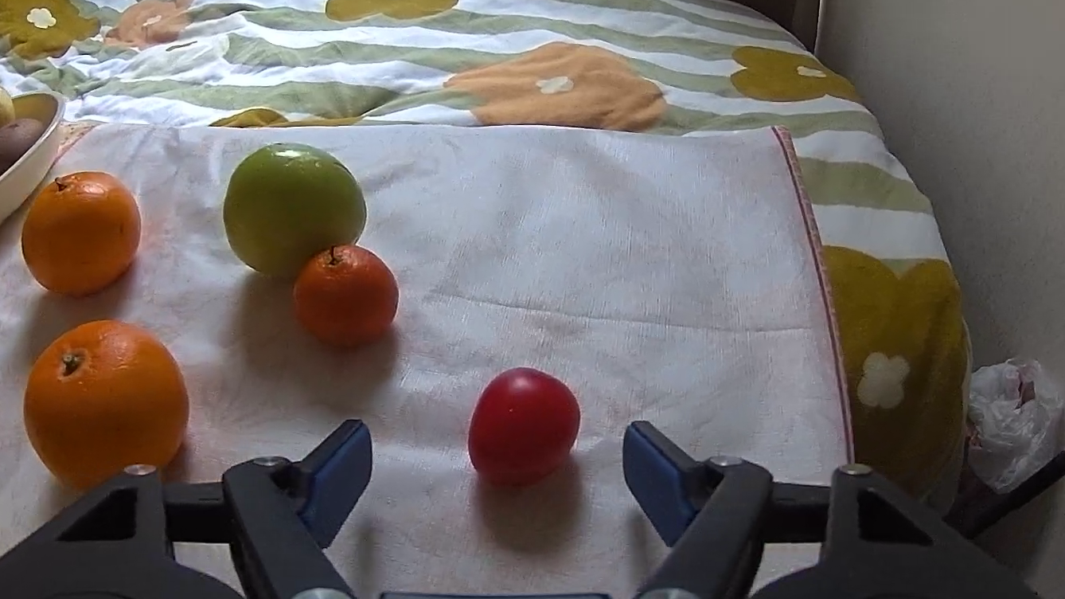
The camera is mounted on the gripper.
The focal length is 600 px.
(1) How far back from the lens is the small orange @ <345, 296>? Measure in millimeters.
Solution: 192 mm.
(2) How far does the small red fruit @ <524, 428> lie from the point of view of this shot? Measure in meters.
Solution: 0.157 m.
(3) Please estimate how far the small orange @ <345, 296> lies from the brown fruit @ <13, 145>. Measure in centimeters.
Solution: 27.6 cm.
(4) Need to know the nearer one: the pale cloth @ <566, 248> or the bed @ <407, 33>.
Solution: The pale cloth.
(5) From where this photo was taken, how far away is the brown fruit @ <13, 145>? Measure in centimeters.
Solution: 27.0 cm.
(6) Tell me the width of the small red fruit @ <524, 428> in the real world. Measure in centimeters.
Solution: 3.0 cm.
